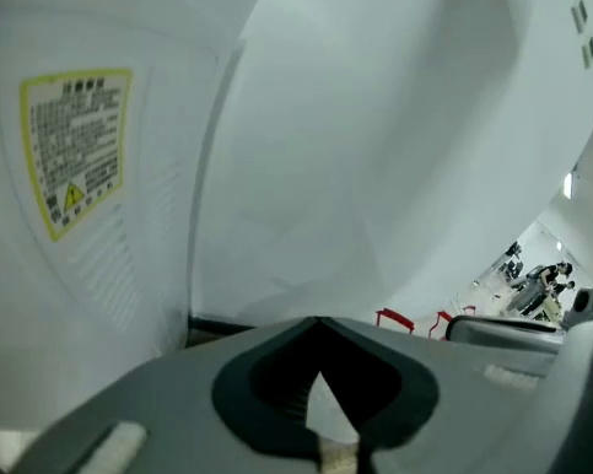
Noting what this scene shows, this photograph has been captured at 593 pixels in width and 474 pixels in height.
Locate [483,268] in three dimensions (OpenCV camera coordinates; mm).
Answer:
(717, 136, 515)

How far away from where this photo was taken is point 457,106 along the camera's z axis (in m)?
0.179

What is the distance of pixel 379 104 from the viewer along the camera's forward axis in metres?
0.191

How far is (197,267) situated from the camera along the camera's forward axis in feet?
1.252

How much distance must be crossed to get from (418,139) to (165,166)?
1.038 feet

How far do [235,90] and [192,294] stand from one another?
469 mm

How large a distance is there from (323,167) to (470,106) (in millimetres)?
264

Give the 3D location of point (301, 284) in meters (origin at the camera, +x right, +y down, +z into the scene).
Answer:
(0.011, 0.113, 0.438)

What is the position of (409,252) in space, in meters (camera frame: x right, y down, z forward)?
(0.264, 0.039, 0.390)

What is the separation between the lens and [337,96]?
0.186 m

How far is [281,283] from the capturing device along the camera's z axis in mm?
431

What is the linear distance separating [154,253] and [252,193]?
6.09 inches

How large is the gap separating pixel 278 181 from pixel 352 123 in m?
0.131

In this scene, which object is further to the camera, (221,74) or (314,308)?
(314,308)

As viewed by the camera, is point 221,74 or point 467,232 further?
point 467,232

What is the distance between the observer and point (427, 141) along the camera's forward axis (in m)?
0.221

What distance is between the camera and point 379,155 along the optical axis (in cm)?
23.8

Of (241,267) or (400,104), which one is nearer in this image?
(400,104)

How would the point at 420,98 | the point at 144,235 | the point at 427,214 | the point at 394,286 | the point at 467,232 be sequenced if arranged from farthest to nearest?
1. the point at 394,286
2. the point at 467,232
3. the point at 427,214
4. the point at 420,98
5. the point at 144,235

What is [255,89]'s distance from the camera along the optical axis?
17.8 cm

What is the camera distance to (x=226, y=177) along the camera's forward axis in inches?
9.95

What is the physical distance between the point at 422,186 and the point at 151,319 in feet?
1.562

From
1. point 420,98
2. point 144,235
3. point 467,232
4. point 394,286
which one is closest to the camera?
point 144,235
